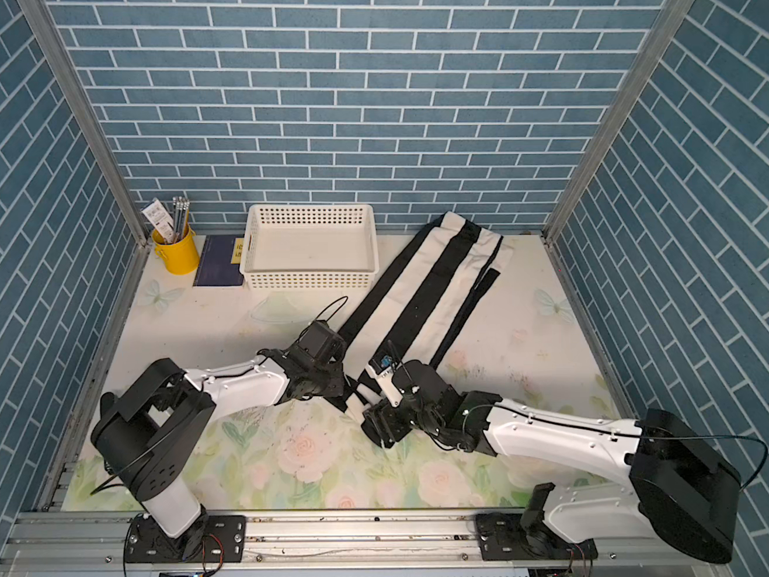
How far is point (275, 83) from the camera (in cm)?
93.0
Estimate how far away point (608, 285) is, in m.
1.028
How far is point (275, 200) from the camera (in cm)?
118.4
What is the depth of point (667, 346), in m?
0.849
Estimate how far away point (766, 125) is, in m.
0.654
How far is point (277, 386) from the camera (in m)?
0.626
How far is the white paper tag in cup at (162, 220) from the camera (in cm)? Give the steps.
Actual size ≈ 10.2 cm
Edge pixels: (149, 203), (175, 237)
Apparent size = sqrt((175 - 149)^2 + (237 - 203)^2) = 43 px
Focal length ≈ 430 px
Depth = focal length * actual size / apparent size = 430 * 10.2 / 43 = 102.0 cm
